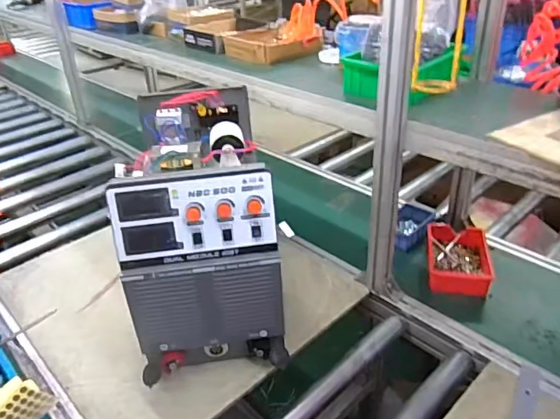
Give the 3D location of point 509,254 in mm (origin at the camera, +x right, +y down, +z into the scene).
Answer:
(548, 108, 1157)

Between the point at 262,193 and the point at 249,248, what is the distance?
0.322 feet

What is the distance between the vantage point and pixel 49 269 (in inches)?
49.45

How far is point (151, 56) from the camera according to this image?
5.018 ft

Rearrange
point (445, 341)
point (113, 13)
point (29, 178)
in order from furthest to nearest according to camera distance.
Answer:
point (29, 178) → point (113, 13) → point (445, 341)

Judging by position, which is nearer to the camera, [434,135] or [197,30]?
[434,135]

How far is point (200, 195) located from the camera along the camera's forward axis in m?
0.774

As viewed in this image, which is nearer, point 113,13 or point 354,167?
point 113,13

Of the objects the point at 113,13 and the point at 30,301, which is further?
the point at 113,13

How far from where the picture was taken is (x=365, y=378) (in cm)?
124.4

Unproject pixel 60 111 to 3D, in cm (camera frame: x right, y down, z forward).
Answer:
(-103.1, -46.0, 228.1)

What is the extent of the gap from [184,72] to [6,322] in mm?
794

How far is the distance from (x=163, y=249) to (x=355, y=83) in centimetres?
52.7

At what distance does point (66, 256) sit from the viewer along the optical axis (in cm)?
131.6

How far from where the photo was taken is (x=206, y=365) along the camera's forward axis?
940 millimetres

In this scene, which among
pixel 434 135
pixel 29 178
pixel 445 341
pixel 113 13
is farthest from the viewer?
pixel 29 178

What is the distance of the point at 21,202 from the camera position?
1.819m

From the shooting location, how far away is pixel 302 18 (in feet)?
4.274

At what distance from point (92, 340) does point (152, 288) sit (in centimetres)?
29.4

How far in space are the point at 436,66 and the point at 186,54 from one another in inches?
31.67

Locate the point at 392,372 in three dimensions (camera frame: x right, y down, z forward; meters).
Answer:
(0.320, 0.467, 1.386)

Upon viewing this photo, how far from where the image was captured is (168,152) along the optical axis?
97.9cm

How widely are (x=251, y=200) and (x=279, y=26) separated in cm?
84.0
